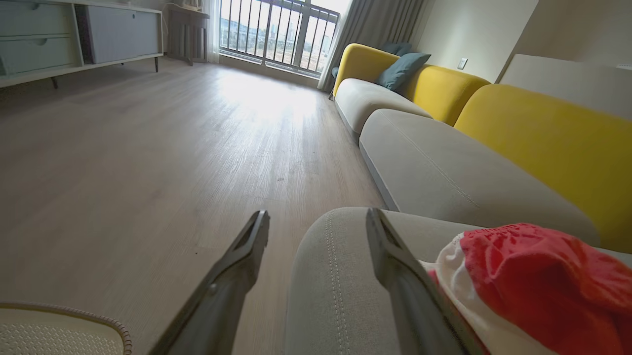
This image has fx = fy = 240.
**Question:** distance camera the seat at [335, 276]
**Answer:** 0.34 m

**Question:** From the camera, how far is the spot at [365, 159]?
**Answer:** 1.50 m

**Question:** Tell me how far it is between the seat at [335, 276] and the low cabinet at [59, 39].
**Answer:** 1.83 m

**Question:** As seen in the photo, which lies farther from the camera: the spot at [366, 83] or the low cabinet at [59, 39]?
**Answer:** the spot at [366, 83]

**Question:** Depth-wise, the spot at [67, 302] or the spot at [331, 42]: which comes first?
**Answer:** the spot at [67, 302]

